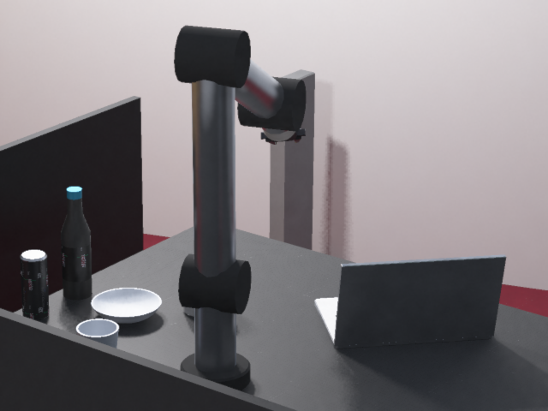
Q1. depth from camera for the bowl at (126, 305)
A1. 3.69m.

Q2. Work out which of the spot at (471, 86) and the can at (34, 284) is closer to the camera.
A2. The can at (34, 284).

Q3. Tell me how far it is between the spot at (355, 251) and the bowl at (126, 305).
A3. 2.38m.

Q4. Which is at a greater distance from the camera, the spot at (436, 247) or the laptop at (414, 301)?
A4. The spot at (436, 247).

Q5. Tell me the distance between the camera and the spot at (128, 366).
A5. 2.70m.

